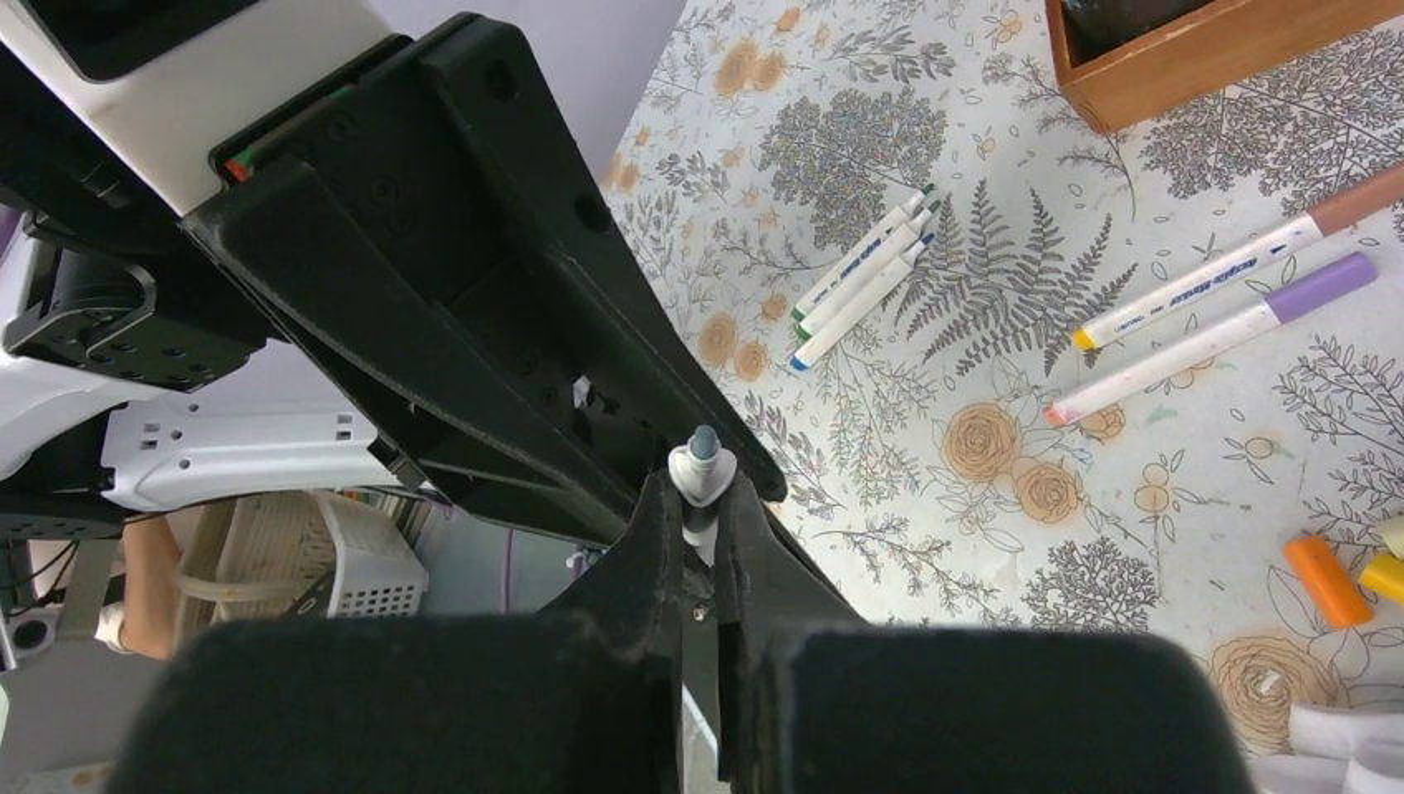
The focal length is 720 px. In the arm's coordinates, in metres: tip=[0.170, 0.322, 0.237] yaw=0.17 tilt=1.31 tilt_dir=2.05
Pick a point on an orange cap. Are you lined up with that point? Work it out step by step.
Orange cap: pixel (1308, 554)
Where the gripper would land if lowered vertically: (1122, 552)
Offset right in the picture ~ 0.063 m
Offset up in the picture ~ -0.006 m
Picture right, in the arm's axes = (cos(yaw), sin(yaw)) = (cos(0.17), sin(0.17)) = (0.986, 0.169)
Picture up, in the arm's axes = (-sin(yaw), cos(yaw)) = (-0.169, 0.986)
Move = offset right * picture right + offset up * picture up = 0.063 * (0.986, 0.169) + (-0.006) * (-0.169, 0.986) = (0.063, 0.005) m
Target = tip + move = (0.170, 0.322) + (0.063, 0.005) = (0.233, 0.327) m
Distance to move = sqrt(0.063**2 + 0.005**2) = 0.063 m
Lined up (within 0.02 m)? 0.063 >= 0.02, so no
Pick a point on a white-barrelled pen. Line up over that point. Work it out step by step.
White-barrelled pen: pixel (884, 282)
Where the gripper would land if lowered vertically: (1122, 552)
Offset right in the picture ~ -0.098 m
Offset up in the picture ~ 0.156 m
Picture right, in the arm's axes = (cos(yaw), sin(yaw)) = (cos(0.17), sin(0.17)) = (0.986, 0.169)
Picture up, in the arm's axes = (-sin(yaw), cos(yaw)) = (-0.169, 0.986)
Move = offset right * picture right + offset up * picture up = -0.098 * (0.986, 0.169) + 0.156 * (-0.169, 0.986) = (-0.123, 0.137) m
Target = tip + move = (0.170, 0.322) + (-0.123, 0.137) = (0.047, 0.459) m
Distance to move = sqrt((-0.123)**2 + 0.137**2) = 0.184 m
Lined up before moving (within 0.02 m)? 0.184 >= 0.02, so no
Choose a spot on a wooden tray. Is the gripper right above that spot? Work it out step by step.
Wooden tray: pixel (1230, 40)
Where the gripper would land if lowered vertically: (1122, 552)
Offset right in the picture ~ 0.078 m
Offset up in the picture ~ 0.190 m
Picture right, in the arm's axes = (cos(yaw), sin(yaw)) = (cos(0.17), sin(0.17)) = (0.986, 0.169)
Picture up, in the arm's axes = (-sin(yaw), cos(yaw)) = (-0.169, 0.986)
Move = offset right * picture right + offset up * picture up = 0.078 * (0.986, 0.169) + 0.190 * (-0.169, 0.986) = (0.045, 0.201) m
Target = tip + move = (0.170, 0.322) + (0.045, 0.201) = (0.215, 0.523) m
Distance to move = sqrt(0.045**2 + 0.201**2) = 0.206 m
Lined up (within 0.02 m)? 0.206 >= 0.02, so no
